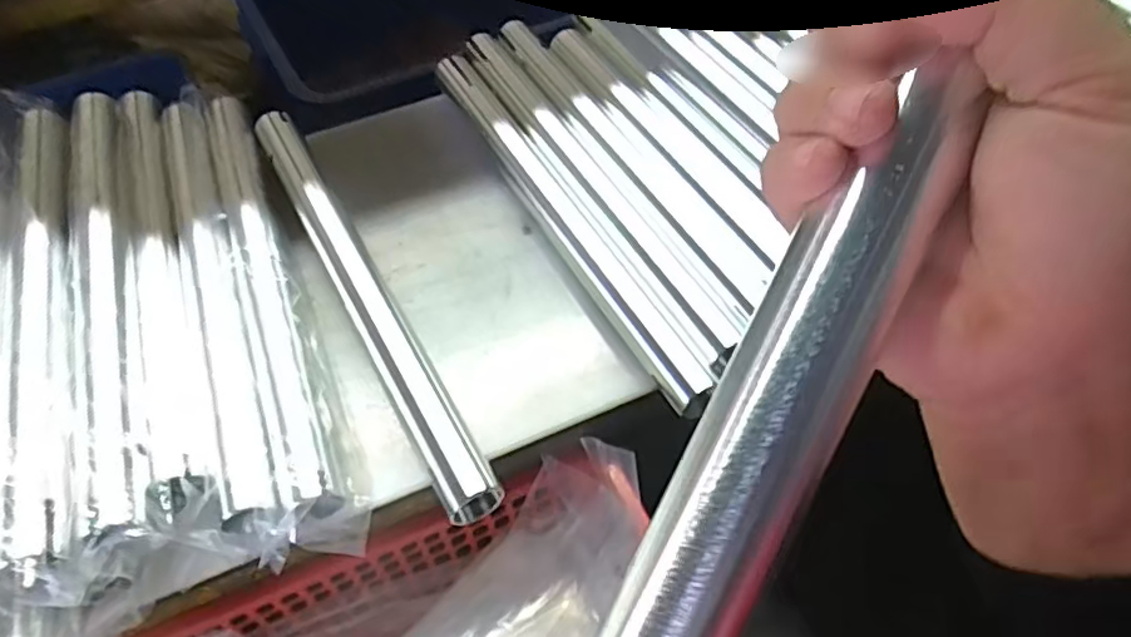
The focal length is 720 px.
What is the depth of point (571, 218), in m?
0.450
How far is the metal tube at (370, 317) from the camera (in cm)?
42.9
